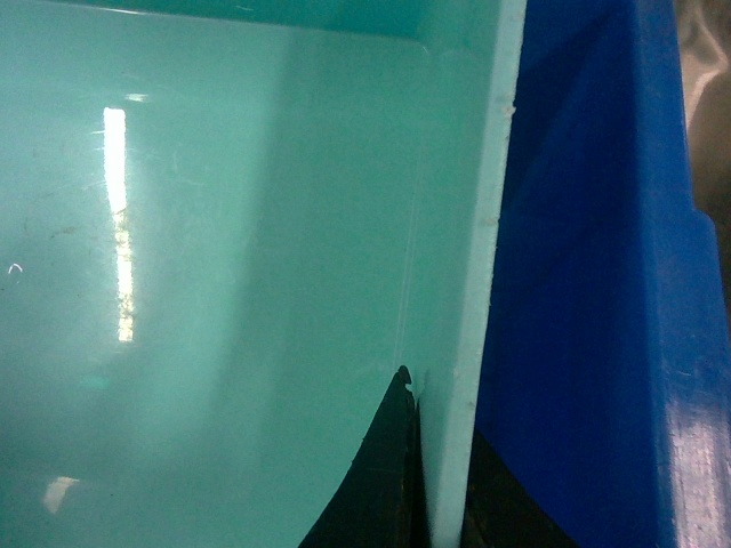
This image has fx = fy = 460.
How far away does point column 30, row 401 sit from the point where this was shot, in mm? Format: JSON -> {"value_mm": 159}
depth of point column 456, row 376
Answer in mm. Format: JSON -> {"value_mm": 70}
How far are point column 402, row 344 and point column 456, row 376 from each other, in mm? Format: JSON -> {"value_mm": 87}
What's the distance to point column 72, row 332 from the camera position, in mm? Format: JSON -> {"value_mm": 163}
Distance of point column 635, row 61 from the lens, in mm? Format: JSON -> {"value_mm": 146}
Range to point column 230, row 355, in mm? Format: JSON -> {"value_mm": 160}
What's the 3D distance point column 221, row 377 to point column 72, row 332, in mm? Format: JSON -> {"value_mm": 56}
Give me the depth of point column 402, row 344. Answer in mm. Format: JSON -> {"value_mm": 157}
